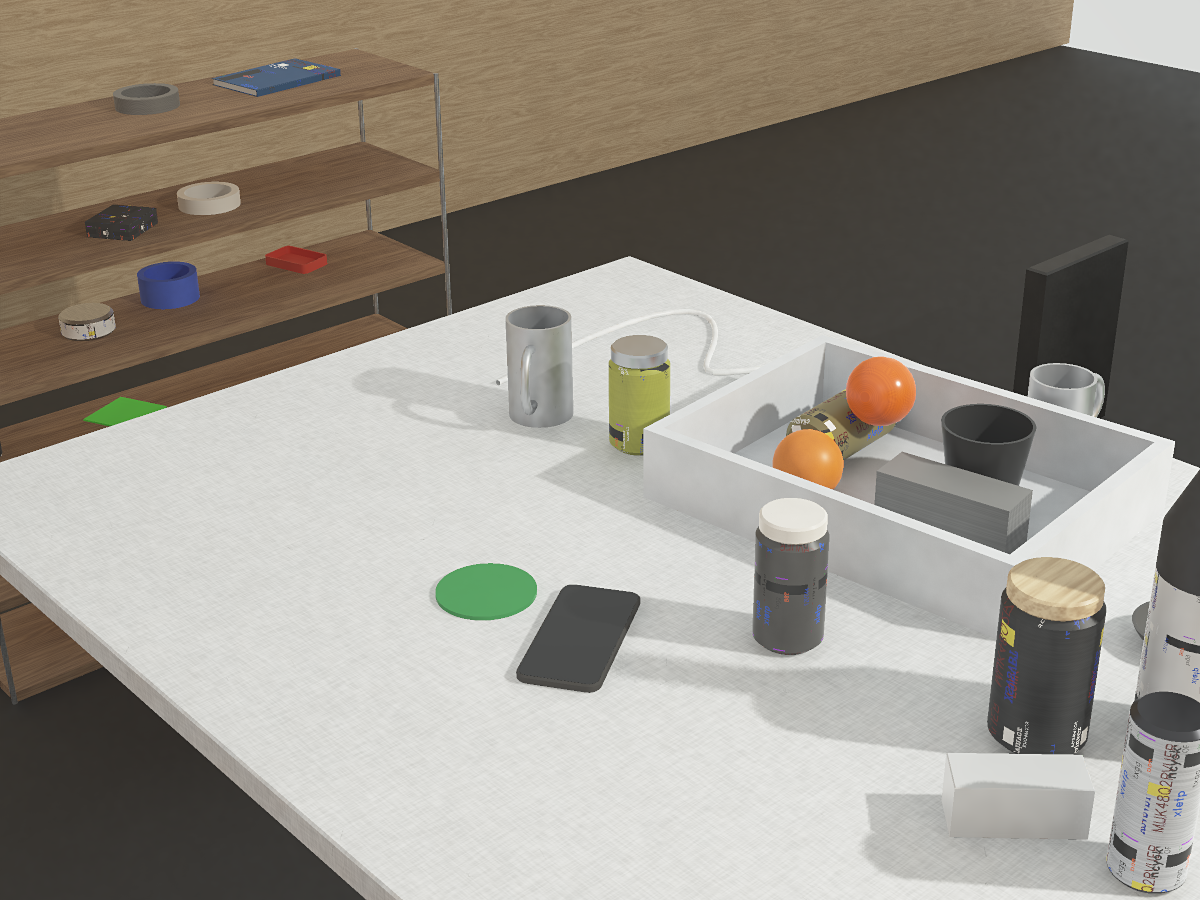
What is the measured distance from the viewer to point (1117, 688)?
1.347 meters

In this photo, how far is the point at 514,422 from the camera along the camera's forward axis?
1.798 meters

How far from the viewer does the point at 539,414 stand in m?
1.779

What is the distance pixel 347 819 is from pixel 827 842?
0.345m

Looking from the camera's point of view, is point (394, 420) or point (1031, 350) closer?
point (394, 420)

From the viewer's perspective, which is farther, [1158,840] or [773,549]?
[773,549]

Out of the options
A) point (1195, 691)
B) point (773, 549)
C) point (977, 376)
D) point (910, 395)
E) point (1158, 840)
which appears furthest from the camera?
point (977, 376)

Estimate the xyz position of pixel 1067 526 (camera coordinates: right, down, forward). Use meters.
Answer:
(0.400, 0.065, 1.431)

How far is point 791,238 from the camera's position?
4.589 m

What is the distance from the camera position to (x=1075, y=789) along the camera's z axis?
3.820ft

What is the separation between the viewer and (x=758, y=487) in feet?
5.040

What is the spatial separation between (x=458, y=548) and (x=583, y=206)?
11.124ft

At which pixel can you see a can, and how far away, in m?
[1157,794], 1.093 m

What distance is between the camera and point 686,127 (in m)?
5.331

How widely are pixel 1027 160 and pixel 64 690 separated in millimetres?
3555

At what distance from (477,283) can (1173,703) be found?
3341 millimetres

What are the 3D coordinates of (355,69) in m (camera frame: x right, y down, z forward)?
(-0.415, -0.646, 2.841)

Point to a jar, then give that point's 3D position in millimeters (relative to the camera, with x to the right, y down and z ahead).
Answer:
(790, 576), at (154, 102, 1354)

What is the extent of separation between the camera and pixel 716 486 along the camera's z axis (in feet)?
5.158
